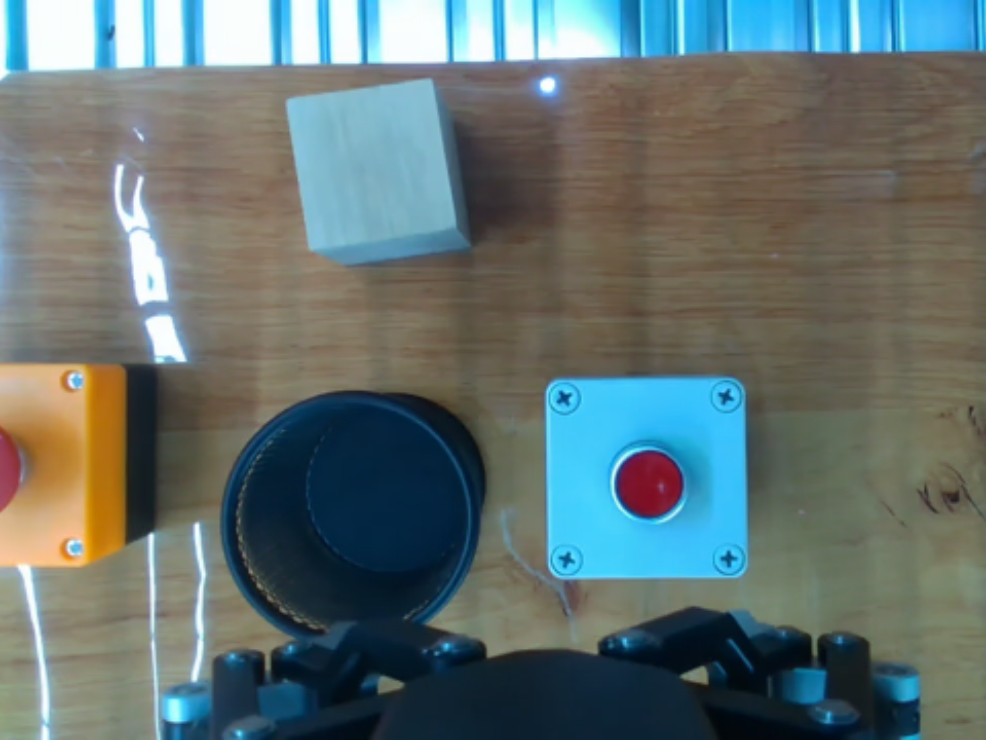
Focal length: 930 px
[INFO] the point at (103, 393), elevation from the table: 4.9 cm
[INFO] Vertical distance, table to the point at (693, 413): 8.3 cm
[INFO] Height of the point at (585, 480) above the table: 8.1 cm
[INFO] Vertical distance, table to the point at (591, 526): 8.1 cm
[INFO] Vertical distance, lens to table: 42.1 cm
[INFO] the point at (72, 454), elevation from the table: 6.3 cm
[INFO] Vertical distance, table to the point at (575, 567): 8.1 cm
